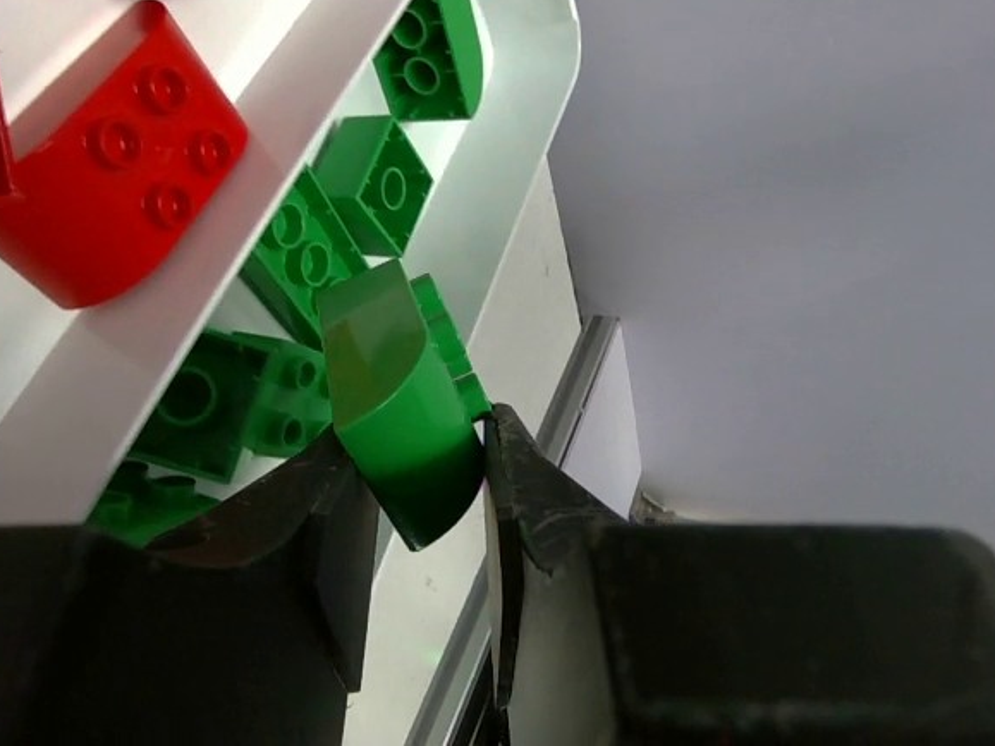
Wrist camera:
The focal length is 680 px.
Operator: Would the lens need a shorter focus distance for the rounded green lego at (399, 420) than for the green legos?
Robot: Yes.
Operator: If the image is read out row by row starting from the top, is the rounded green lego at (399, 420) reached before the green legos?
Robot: No.
